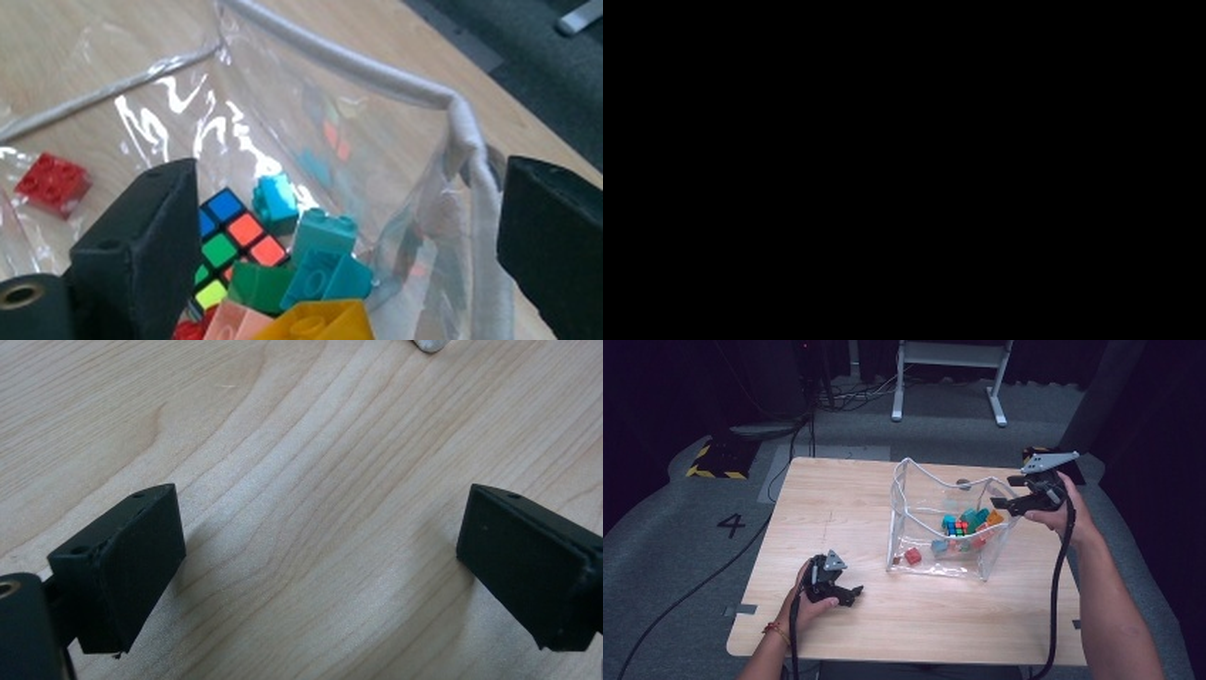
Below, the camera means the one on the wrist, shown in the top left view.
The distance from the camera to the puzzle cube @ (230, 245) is 256mm.
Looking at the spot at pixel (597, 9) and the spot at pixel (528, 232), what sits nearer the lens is the spot at pixel (528, 232).
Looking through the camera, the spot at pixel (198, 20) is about 411mm away.
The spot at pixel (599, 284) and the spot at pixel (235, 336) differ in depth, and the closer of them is the spot at pixel (599, 284).
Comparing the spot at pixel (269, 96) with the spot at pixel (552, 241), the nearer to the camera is the spot at pixel (552, 241).
